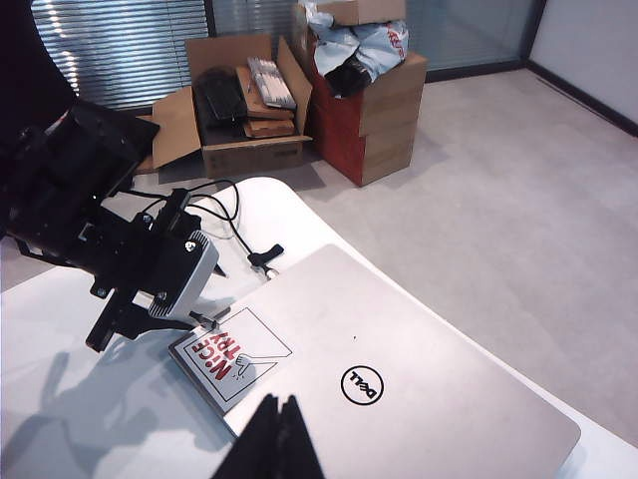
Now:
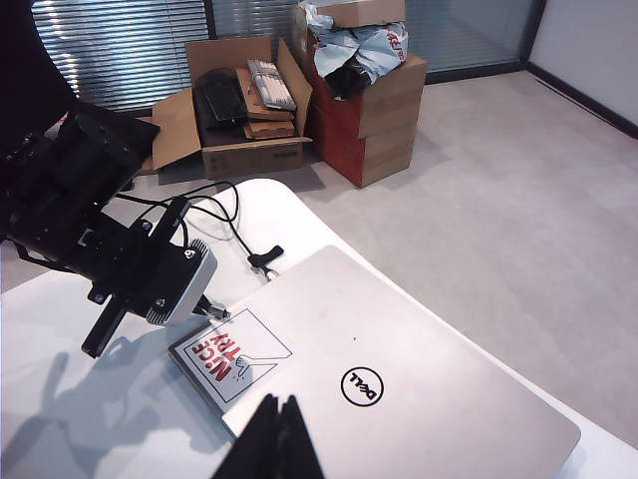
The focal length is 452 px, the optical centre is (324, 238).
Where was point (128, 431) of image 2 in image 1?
[127, 430]
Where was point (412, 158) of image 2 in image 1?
[412, 156]
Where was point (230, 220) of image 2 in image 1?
[230, 218]
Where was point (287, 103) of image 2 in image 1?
[287, 101]
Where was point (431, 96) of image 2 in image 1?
[431, 94]
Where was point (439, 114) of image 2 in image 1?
[439, 112]
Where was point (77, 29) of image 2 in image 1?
[77, 27]
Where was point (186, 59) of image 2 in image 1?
[186, 57]
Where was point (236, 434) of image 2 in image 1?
[237, 434]
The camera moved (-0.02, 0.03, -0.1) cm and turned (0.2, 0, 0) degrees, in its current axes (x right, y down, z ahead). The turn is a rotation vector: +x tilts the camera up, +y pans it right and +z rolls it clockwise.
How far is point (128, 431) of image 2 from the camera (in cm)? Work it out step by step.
Match in image 1: (127, 430)
Lens distortion: small
Corrected for the turn = (127, 430) rotated by (-0.2, 0, 0) degrees = (127, 432)
Disparity in x = 127 - 128 = -1 px, too small to triangulate
Depth ~ 40.8 cm
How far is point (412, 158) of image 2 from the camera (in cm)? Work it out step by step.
Match in image 1: (412, 156)
Lens distortion: small
Corrected for the turn = (412, 156) rotated by (-0.2, 0, 0) degrees = (412, 158)
Disparity in x = 412 - 412 = 0 px, too small to triangulate
Depth ~ 203.1 cm
